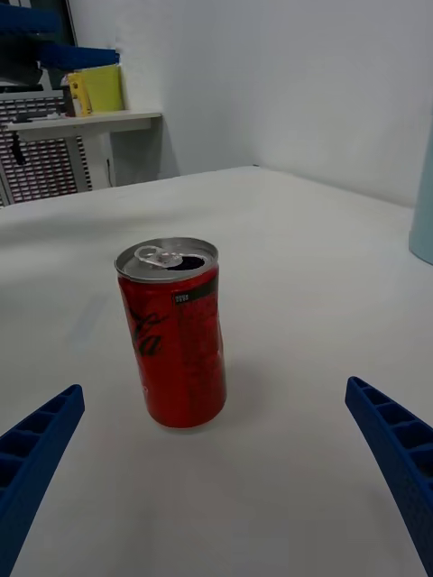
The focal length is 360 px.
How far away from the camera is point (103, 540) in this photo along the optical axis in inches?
6.23

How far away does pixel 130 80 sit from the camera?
178.1cm

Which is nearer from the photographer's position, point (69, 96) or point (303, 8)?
point (303, 8)

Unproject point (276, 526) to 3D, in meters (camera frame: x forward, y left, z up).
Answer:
(0.160, -0.029, -0.108)

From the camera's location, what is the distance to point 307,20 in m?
0.656

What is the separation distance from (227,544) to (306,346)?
15.1cm

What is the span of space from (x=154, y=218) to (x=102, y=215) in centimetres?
10.1

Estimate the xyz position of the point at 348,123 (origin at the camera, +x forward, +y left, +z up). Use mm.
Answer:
(629, -243, 300)

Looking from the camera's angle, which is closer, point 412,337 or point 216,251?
point 216,251

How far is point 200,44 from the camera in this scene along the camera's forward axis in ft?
3.414

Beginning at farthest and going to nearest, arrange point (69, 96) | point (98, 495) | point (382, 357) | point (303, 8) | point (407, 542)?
point (69, 96)
point (303, 8)
point (382, 357)
point (98, 495)
point (407, 542)

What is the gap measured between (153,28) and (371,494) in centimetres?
162.3

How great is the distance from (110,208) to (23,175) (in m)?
2.705

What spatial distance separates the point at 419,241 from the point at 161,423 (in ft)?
1.119

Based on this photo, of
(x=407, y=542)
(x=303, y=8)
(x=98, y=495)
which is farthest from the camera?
(x=303, y=8)

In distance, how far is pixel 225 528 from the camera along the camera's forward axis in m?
0.160

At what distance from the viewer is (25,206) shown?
0.695 metres

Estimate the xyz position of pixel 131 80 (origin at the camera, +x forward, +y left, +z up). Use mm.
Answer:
(1765, 410, 1060)

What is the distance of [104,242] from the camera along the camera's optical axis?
495 millimetres

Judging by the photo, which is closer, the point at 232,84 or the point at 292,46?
the point at 292,46

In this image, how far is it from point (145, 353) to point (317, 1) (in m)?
0.737

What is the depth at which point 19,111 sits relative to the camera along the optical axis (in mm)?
2756

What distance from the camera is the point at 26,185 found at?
2898mm
